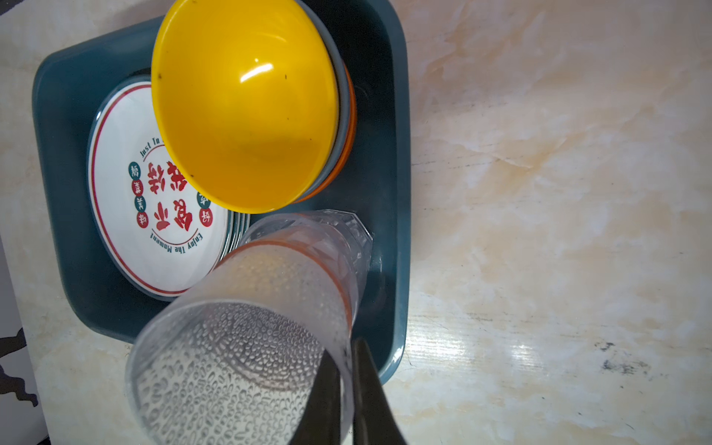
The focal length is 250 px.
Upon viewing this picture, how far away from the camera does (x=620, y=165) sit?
16.4 cm

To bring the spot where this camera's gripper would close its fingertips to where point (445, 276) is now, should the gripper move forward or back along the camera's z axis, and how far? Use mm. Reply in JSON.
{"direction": "forward", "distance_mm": 114}

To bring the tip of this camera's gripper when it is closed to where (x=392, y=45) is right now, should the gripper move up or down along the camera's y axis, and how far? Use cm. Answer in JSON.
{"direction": "up", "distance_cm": 13.2}

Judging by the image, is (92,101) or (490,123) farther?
(92,101)

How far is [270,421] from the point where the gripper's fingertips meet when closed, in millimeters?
41

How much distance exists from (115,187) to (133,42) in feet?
0.511

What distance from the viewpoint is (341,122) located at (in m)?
0.140

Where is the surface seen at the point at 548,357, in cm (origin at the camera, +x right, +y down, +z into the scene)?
(15.6, 10.5, 19.2)

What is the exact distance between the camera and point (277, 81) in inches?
6.77

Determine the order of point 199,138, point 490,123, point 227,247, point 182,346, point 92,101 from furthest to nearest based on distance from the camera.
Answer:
point 92,101, point 227,247, point 490,123, point 199,138, point 182,346

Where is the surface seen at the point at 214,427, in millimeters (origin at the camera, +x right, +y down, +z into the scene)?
(-49, 75, 92)

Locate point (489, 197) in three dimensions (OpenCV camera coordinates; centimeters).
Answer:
(11.0, -1.0, 19.1)

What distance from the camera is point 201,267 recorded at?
24.2 centimetres

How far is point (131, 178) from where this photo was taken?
0.273 meters

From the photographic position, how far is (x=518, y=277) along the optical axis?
0.191 meters

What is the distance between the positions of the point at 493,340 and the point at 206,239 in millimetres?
268

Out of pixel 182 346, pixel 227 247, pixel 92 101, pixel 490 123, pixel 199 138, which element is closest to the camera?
pixel 182 346

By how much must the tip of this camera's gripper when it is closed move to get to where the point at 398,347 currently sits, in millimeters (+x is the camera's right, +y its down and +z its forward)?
(33, 28, 59)

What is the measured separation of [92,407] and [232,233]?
0.477 m

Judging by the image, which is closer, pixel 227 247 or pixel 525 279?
pixel 525 279

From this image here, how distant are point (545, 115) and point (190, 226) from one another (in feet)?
1.033

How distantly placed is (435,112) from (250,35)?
0.137 meters

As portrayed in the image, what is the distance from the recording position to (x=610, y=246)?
0.171 metres

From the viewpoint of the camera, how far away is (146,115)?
24.5cm

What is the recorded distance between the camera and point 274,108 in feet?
0.586

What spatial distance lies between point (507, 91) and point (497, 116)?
17 mm

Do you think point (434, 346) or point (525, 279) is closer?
point (525, 279)
